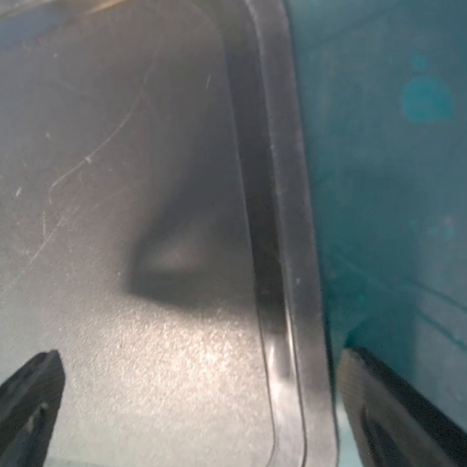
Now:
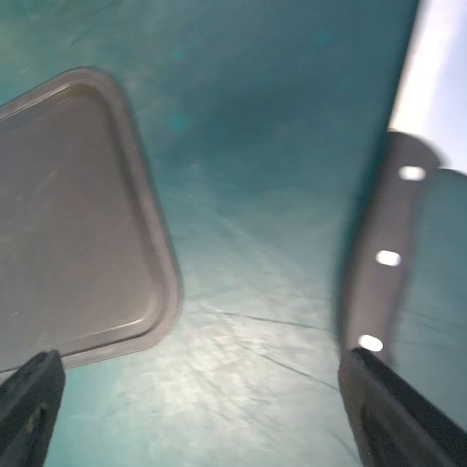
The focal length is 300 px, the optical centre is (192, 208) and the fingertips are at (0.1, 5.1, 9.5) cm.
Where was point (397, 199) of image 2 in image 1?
out of view
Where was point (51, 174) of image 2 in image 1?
[84, 160]
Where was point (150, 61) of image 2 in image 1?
out of view
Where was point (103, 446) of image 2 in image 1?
out of view
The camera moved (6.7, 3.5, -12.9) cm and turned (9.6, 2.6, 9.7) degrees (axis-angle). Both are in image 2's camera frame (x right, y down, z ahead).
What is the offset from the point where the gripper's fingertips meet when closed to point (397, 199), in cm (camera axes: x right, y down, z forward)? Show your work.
Match in image 1: out of view, so can't triangulate
Depth ~ 18.1 cm
Right of the camera = (x - centre x) * depth / focal length = (397 - 192) * 18.1 / 300 = 12.4 cm
Down from the camera = (y - centre y) * depth / focal length = (199 - 208) * 18.1 / 300 = -0.5 cm
From the fingertips = (right, down, depth) - fingertips = (12.4, -0.5, 18.1) - (0.1, 5.1, 9.5) = (12.3, -5.6, 8.6) cm
If I closed now, would that point be between the fingertips? no
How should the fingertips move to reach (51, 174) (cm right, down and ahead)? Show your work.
Match in image 1: (84, 160)
Lens distortion: small
Corrected for the turn = (84, 160) rotated by (-9.6, -2.6, -9.7) degrees = (67, 230)
Shift in y = 230 - 174 = 56 px
Pixels from centre = 230 - 208 = 22 px
Depth = (focal length * move down - pixels from centre * move ahead) / shift = (300 * 3.5 - 22 * (-12.9)) / 56 = (1050 - (-283.8)) / 56 = 1333.8 / 56 = 23.8 cm
Right of the camera ~ -11.2 cm
Down from the camera ~ -2.5 cm
From the fingertips = (right, down, depth) - fingertips = (-11.2, -2.5, 23.8) - (0.1, 5.1, 9.5) = (-11.3, -7.6, 14.3) cm
If I closed now, would that point be between the fingertips? no
